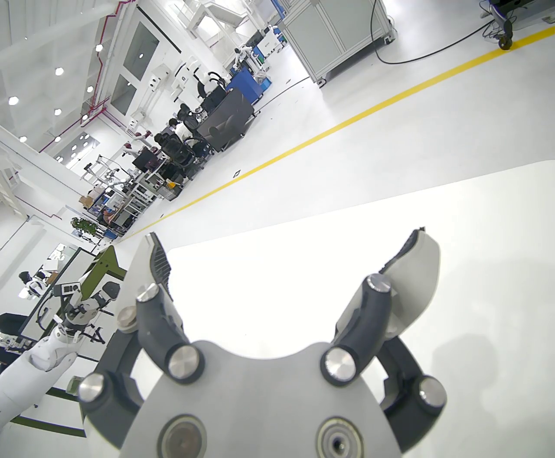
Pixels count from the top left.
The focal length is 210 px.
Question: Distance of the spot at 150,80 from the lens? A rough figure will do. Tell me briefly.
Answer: It's 18 feet away.

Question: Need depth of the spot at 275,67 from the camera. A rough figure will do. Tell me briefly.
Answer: The spot at 275,67 sits about 17 feet away.

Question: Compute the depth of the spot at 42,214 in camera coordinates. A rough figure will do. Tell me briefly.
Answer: About 17 feet from the camera.

